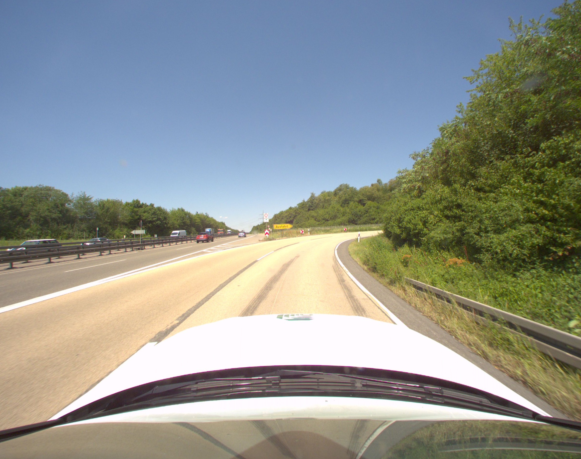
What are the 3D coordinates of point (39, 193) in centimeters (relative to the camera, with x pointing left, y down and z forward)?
(6507, -907, 5830)

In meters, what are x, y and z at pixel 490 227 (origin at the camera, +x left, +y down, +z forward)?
(-5.86, -0.07, 6.49)

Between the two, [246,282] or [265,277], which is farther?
[265,277]

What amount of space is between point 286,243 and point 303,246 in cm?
388

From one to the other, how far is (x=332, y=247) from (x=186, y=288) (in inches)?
472

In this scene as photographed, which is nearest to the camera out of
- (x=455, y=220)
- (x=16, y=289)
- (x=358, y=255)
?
(x=16, y=289)

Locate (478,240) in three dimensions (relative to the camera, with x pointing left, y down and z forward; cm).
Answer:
(-558, 32, 660)

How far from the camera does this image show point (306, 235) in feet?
110

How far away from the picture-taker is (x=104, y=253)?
18866 mm

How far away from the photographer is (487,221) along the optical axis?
22.5ft

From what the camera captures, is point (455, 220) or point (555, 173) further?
point (455, 220)

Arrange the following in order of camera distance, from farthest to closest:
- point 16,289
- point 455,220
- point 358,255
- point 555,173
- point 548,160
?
point 358,255 → point 455,220 → point 16,289 → point 548,160 → point 555,173

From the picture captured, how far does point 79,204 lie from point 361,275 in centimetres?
8206

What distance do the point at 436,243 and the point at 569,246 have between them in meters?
4.66

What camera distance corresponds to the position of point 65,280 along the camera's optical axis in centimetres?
723

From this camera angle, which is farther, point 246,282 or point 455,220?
point 455,220

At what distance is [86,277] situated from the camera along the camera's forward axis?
7.63 m

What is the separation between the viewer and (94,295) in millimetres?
5279

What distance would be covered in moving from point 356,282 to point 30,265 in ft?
58.2

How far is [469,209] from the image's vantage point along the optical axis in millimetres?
8006

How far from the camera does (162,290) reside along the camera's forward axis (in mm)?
5586

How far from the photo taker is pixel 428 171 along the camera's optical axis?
1264 centimetres

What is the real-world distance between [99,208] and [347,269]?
81.6 metres
